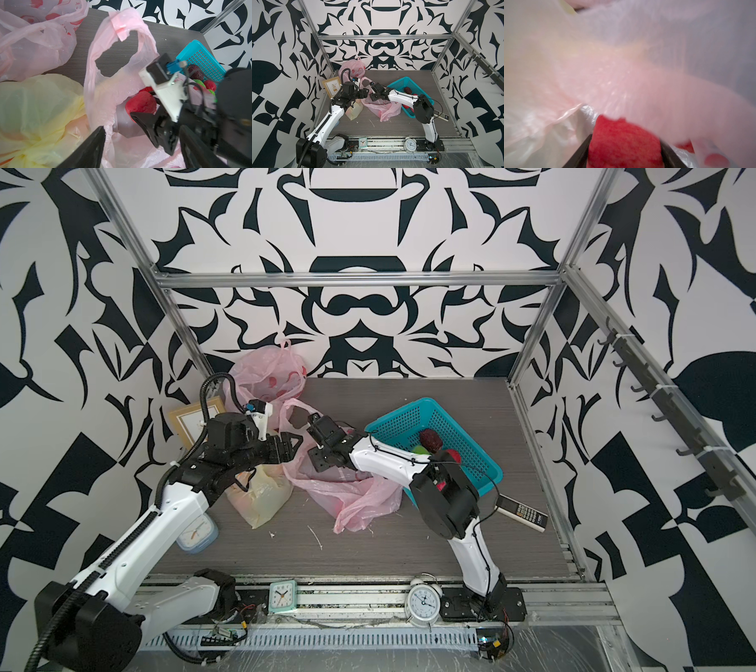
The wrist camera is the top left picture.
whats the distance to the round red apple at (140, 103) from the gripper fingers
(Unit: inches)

4.9

